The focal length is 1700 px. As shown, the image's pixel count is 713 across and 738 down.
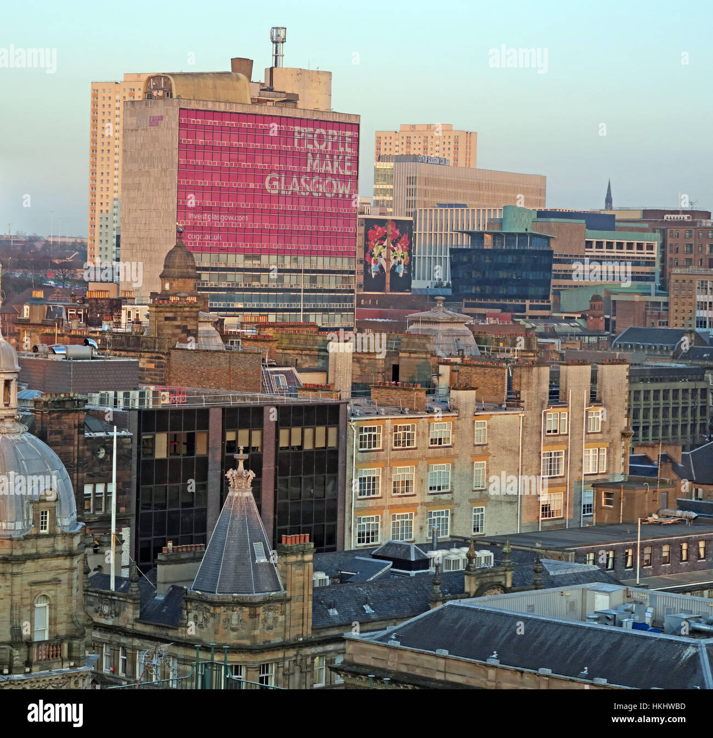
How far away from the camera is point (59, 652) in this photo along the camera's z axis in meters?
69.9

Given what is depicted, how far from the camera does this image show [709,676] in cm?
6206

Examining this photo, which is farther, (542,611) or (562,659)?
(542,611)

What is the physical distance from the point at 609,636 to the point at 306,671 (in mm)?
14594

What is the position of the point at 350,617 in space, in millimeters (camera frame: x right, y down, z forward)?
(-262, 11323, 77500)

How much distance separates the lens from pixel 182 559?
7881 centimetres

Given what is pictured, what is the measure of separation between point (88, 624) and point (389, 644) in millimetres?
12981

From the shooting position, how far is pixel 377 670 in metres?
68.3

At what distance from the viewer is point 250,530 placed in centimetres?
7144

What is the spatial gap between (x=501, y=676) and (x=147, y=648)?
17.9 m

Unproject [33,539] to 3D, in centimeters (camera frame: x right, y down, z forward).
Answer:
(-1318, 695, 6931)

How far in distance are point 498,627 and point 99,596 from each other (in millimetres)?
20037

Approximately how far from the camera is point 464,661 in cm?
6588

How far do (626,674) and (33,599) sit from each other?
79.0 ft

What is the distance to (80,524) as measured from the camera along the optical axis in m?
72.1

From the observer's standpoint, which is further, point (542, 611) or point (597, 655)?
point (542, 611)

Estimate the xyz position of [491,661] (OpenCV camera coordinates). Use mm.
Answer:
(5166, 11217, 65250)

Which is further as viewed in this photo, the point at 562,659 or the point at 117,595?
the point at 117,595

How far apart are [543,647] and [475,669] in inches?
114

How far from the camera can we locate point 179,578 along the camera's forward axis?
258 ft

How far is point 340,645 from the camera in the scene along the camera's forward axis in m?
75.6
